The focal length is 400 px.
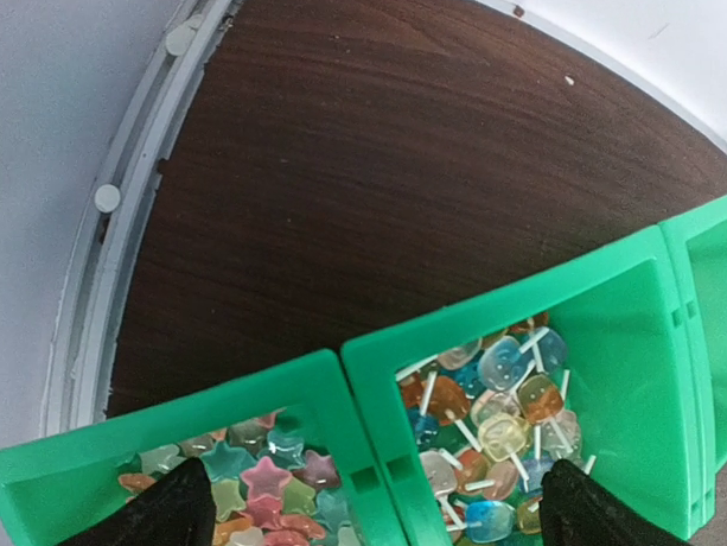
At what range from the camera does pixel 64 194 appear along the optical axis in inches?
6.95

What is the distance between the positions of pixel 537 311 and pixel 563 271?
0.65 inches

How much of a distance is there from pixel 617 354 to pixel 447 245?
93mm

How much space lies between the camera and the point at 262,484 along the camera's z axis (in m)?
0.150

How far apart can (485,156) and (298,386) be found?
15.6cm

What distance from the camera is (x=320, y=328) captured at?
0.173 m

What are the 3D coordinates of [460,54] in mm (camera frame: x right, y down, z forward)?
(55, -126, 202)

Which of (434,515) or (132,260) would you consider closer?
(434,515)

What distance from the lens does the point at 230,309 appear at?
168 millimetres

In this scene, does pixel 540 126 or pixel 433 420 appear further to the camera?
pixel 540 126

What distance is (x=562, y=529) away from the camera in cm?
7.4

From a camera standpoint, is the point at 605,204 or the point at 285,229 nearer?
the point at 285,229

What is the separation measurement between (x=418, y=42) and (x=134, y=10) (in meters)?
0.169

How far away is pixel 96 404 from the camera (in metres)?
0.169

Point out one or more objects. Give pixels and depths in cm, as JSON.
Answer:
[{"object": "candies", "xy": [496, 414], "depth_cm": 16.7}]

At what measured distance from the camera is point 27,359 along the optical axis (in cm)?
16.5

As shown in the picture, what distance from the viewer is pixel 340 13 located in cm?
19.3

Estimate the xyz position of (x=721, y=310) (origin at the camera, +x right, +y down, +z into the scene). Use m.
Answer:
(0.227, 0.022, 0.182)
